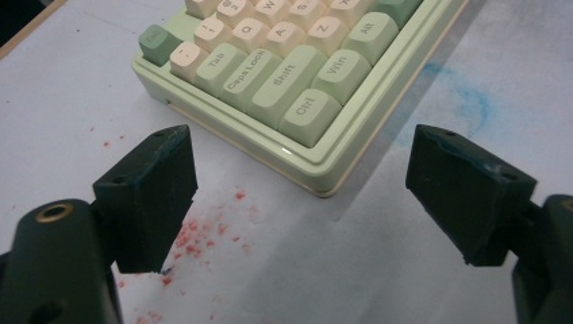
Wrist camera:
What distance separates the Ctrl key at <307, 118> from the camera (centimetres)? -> 11.5cm
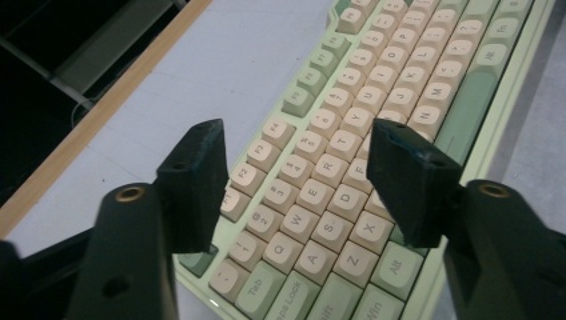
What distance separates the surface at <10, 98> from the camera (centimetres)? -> 123.3cm
